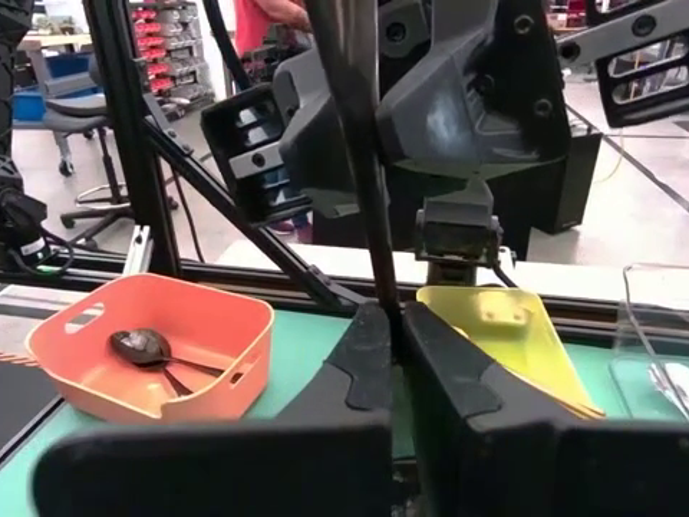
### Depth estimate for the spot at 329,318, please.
around 0.569 meters

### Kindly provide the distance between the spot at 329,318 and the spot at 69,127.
around 3.142 meters

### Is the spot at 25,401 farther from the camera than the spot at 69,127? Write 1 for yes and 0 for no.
0

